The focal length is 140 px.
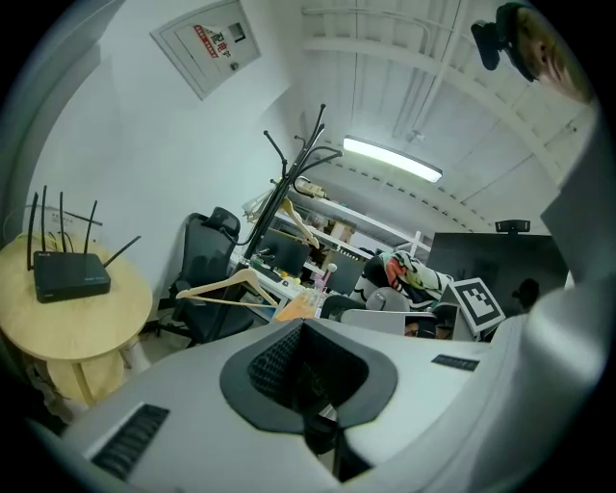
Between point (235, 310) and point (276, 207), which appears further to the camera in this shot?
point (235, 310)

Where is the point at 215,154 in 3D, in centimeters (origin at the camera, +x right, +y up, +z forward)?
(-59.2, 58.1, 79.8)

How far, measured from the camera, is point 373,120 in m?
1.414

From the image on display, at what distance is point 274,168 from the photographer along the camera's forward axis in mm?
1572

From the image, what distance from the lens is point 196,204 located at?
846 mm

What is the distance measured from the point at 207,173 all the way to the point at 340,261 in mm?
1307

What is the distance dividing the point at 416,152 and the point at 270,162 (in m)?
1.910

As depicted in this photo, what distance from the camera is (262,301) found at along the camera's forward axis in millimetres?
1939

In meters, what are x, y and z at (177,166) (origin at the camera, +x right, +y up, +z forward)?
(-0.699, 0.418, 0.599)

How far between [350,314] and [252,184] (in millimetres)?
1447

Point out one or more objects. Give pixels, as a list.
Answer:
- hanger (231, 287)

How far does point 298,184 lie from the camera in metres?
1.928

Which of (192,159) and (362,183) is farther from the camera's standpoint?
(362,183)

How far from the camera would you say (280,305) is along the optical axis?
1.165m

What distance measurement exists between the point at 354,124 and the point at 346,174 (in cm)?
99.9

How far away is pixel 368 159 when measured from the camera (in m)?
2.087

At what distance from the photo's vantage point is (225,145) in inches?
33.03
